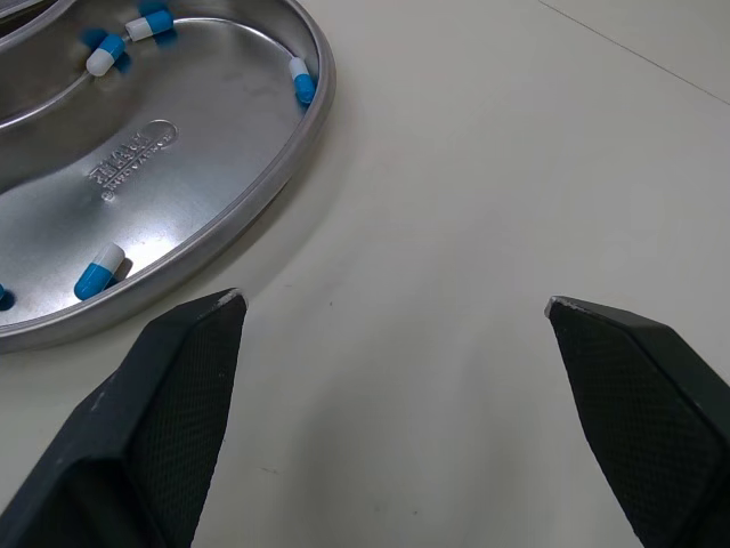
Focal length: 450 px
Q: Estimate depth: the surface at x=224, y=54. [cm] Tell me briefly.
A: About 19.6 centimetres.
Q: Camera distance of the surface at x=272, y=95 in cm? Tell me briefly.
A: That's 18.7 centimetres.
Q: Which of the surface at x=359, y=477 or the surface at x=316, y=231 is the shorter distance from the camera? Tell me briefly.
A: Going with the surface at x=359, y=477.
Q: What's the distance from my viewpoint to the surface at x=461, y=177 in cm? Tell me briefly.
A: It's 18.5 centimetres away.
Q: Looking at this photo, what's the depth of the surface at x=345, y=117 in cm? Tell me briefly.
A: About 19.3 centimetres.
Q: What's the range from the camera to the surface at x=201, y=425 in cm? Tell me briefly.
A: I'd estimate 7.3 centimetres.
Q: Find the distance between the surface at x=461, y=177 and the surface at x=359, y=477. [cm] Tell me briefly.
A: Roughly 12.3 centimetres in a straight line.
